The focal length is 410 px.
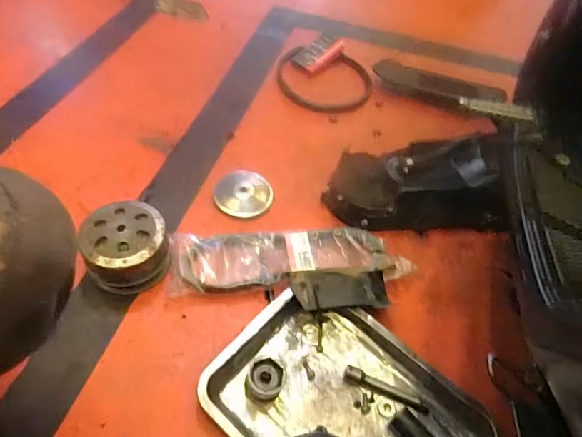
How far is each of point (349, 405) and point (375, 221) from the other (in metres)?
0.330

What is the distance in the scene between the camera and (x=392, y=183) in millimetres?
757

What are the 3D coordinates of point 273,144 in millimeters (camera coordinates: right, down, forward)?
(-39, -165, 904)

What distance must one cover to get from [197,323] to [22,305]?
1.301 feet

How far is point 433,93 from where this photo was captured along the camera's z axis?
1.051 m

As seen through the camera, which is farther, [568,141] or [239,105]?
[239,105]

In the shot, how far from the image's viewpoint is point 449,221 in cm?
80.1

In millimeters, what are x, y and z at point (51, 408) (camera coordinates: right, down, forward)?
(-335, 266, 550)

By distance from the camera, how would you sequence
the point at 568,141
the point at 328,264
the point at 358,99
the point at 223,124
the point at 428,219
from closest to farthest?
the point at 568,141 → the point at 328,264 → the point at 428,219 → the point at 223,124 → the point at 358,99

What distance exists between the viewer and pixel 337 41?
1125 mm

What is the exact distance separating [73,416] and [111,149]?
54.0cm

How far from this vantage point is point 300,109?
0.992m

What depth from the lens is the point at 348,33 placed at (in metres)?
1.296

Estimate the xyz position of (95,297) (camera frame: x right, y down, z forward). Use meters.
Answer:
(-0.308, 0.124, 0.623)

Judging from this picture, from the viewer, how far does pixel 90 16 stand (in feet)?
3.884

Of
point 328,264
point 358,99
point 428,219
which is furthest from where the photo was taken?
point 358,99

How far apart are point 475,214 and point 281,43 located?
0.727 m

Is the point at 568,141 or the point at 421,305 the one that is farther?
the point at 421,305

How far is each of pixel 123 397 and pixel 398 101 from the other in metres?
0.893

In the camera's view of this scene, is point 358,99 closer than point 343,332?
No

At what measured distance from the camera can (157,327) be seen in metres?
0.614

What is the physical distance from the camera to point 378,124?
989 mm

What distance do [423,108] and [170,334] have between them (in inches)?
31.55
